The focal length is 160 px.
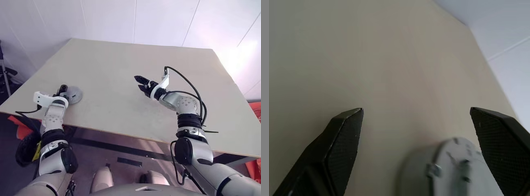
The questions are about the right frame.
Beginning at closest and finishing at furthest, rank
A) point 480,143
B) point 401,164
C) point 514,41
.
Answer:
point 480,143 < point 401,164 < point 514,41

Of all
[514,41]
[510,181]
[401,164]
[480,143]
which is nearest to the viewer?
[510,181]

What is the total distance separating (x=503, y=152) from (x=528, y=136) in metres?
0.01

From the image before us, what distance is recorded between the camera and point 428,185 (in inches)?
4.03

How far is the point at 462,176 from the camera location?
0.11 meters

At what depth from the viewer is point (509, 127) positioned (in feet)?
0.22

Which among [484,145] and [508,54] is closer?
[484,145]

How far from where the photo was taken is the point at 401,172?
4.84 inches

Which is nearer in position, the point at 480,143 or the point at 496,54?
the point at 480,143

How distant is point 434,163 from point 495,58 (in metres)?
0.62

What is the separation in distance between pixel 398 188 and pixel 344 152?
0.06m

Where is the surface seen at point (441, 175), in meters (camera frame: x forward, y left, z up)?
(0.105, -0.028, -0.051)

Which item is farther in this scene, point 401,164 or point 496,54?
point 496,54

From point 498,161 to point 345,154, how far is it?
71 mm

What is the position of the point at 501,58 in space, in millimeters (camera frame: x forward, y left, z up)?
(580, -376, 146)

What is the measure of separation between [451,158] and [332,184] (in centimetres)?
8.7

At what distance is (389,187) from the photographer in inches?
4.21

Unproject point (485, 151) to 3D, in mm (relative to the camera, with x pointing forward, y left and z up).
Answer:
(85, -46, -29)

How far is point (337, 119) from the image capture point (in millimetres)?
73

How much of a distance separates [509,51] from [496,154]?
2.079ft

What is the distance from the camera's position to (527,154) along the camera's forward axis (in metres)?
0.06

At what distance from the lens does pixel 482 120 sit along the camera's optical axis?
87 mm

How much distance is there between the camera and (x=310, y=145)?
60mm
